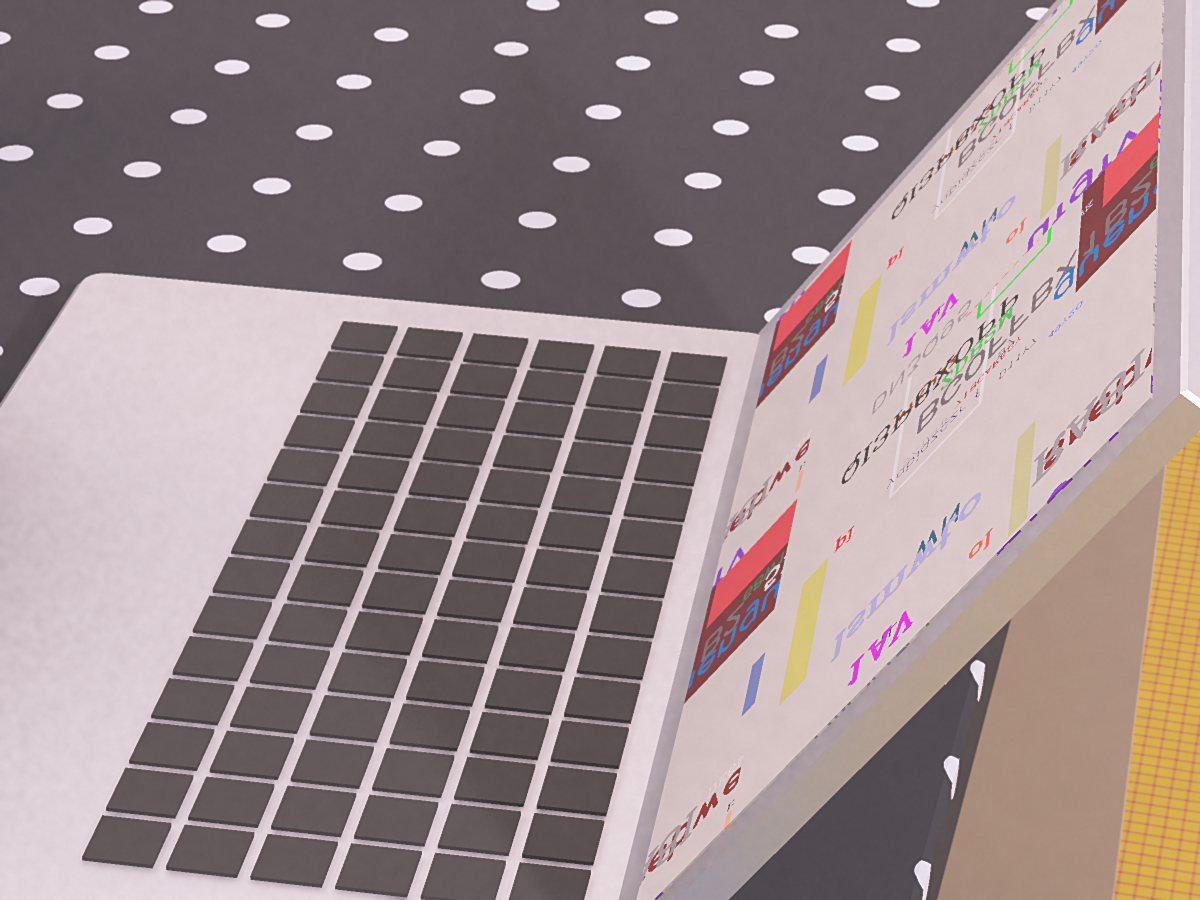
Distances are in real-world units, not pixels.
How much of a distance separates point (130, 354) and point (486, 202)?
0.534ft

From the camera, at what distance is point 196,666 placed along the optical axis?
81.8 centimetres

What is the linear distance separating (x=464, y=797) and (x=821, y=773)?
117mm

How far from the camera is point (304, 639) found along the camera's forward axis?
2.722 ft

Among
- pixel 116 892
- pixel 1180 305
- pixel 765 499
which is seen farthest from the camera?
pixel 765 499

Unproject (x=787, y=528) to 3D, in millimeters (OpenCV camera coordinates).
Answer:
(45, 19, 814)

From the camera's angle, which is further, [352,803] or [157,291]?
[157,291]

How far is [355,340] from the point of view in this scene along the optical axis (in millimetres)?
967

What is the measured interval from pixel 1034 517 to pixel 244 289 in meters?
0.389

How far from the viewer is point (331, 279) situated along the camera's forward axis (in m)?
1.029

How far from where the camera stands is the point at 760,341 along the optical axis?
3.189ft

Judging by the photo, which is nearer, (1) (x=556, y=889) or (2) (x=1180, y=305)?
(2) (x=1180, y=305)

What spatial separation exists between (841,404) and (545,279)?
208mm

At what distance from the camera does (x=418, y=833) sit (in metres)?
0.761

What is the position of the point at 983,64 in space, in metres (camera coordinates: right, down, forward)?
(0.133, -0.134, 1.187)

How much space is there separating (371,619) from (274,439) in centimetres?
9.6

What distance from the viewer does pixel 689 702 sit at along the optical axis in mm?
792

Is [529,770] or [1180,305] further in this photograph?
[529,770]

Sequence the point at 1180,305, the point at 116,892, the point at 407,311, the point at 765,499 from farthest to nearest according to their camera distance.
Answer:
1. the point at 407,311
2. the point at 765,499
3. the point at 116,892
4. the point at 1180,305

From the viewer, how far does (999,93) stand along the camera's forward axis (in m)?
0.906

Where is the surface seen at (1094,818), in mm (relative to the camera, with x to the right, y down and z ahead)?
(254, 189, 1751)

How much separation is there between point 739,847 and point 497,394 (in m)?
0.268

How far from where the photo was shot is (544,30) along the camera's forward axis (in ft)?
3.951
